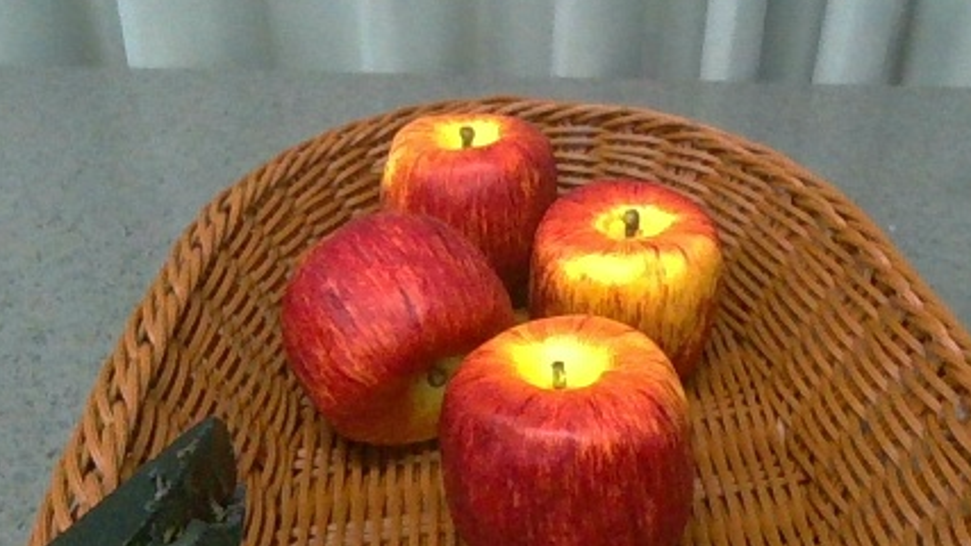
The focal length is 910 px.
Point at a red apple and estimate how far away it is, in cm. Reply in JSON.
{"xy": [626, 251], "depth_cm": 28.8}
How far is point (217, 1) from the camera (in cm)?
63.0
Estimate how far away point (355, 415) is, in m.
0.277
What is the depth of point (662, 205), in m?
0.309
